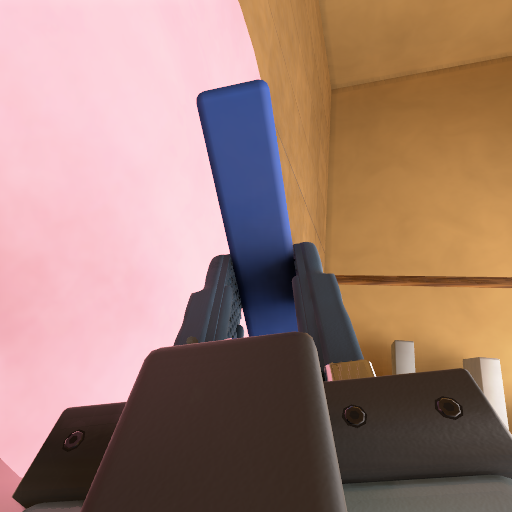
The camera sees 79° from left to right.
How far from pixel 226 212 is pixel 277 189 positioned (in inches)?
0.97

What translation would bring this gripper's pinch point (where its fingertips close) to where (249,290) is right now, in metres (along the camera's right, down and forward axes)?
(-0.008, 0.009, -0.007)

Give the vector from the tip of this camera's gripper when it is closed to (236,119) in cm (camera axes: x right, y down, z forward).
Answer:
(-1.3, -6.2, -3.4)

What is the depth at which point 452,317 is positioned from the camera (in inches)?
91.63

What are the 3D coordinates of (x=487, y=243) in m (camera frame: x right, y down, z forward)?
(1.792, -0.097, 2.414)

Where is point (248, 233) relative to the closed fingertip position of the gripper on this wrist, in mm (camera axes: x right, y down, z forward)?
(-9, -18, -17)

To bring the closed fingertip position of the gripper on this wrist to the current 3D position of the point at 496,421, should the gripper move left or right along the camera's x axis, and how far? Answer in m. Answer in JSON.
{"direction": "right", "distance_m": 0.038}

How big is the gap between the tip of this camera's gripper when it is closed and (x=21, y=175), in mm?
143

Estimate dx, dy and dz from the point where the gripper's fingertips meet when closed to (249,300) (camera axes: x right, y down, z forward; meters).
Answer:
(-0.009, 0.014, -0.005)

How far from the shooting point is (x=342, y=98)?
332.2 centimetres

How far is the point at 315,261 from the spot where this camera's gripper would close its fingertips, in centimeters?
3.3

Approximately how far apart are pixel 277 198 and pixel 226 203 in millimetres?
22

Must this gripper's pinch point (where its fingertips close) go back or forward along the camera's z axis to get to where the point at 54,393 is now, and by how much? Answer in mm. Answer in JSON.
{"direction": "forward", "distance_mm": 31}

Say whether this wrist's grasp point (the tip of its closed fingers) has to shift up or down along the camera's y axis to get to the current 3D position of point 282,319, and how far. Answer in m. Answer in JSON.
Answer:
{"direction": "down", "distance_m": 0.024}

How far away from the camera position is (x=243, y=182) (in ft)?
0.436

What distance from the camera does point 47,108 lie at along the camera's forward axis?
0.184 meters

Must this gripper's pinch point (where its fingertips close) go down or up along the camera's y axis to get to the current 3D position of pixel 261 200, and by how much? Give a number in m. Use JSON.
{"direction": "up", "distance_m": 0.032}

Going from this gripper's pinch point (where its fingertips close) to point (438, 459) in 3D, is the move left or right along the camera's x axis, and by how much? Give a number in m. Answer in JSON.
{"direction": "right", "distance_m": 0.026}

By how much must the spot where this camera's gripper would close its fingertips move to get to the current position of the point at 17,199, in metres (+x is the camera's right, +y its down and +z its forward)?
(-0.134, -0.039, 0.010)

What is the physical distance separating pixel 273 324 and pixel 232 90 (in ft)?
0.350
